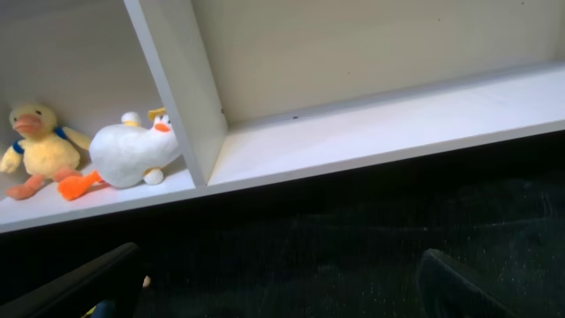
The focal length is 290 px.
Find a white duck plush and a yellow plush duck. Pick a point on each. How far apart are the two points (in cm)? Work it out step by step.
White duck plush: pixel (134, 150), depth ≈ 33.3 cm
Yellow plush duck: pixel (49, 155), depth ≈ 40.3 cm
Difference in the image plane ≈ 15.6 cm
Depth difference = 40.3 − 33.3 = 7.0 cm
Distance = √(difference in the image plane² + depth difference²) = √(15.6² + 7.0²) = 17.1 cm
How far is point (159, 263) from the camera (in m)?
0.36
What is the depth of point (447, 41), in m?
0.45
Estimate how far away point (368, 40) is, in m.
0.44
